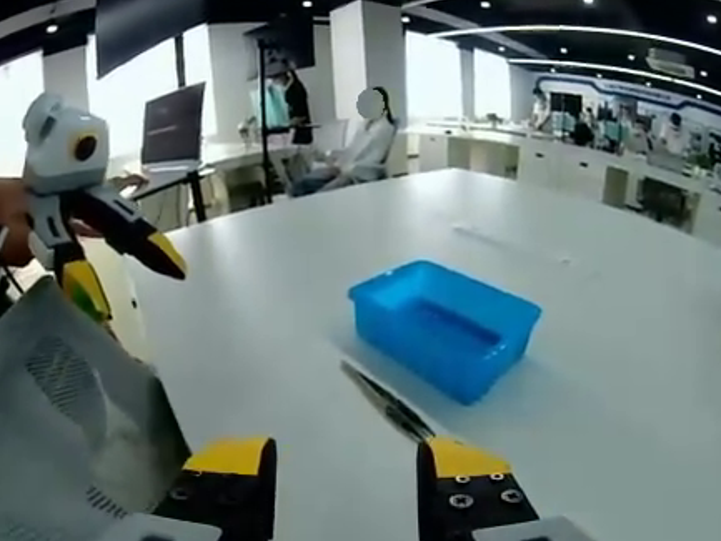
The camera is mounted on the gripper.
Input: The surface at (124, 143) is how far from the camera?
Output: 318 cm
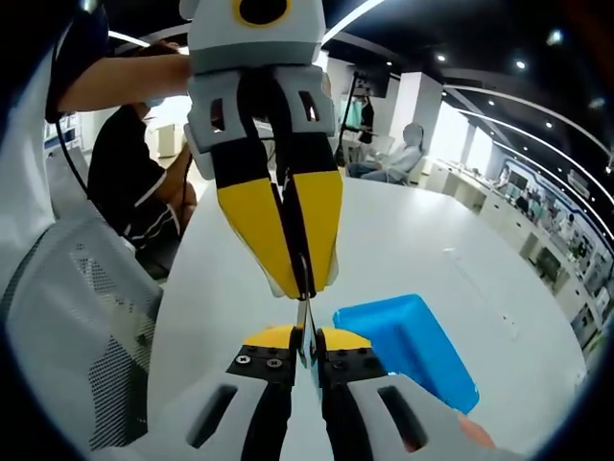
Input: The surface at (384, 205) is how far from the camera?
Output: 58 cm
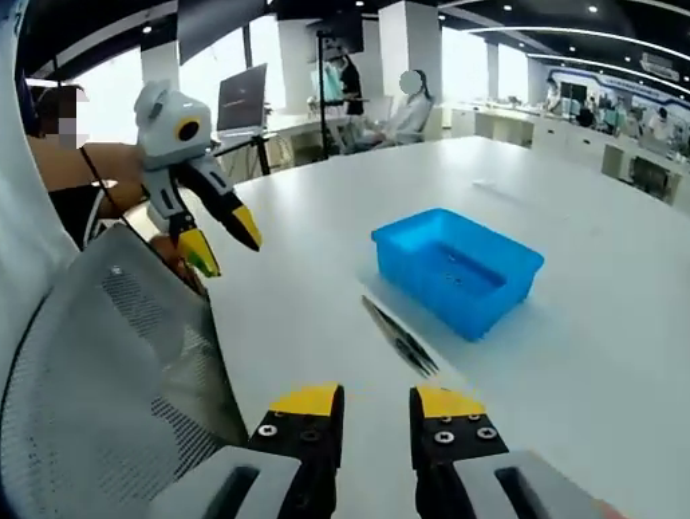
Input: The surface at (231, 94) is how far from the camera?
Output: 88 cm
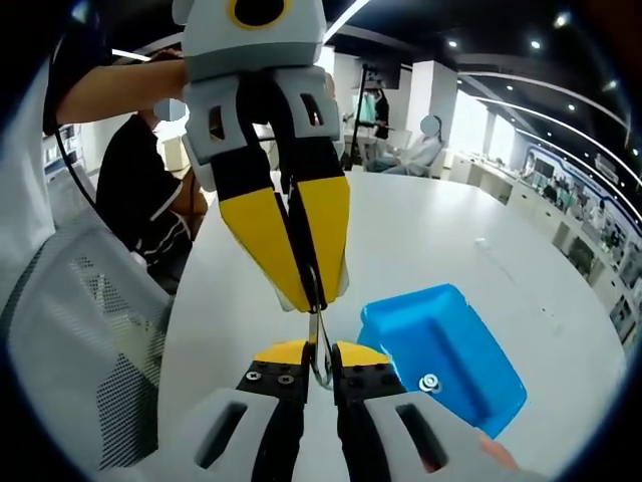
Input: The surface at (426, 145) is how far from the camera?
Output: 181 cm
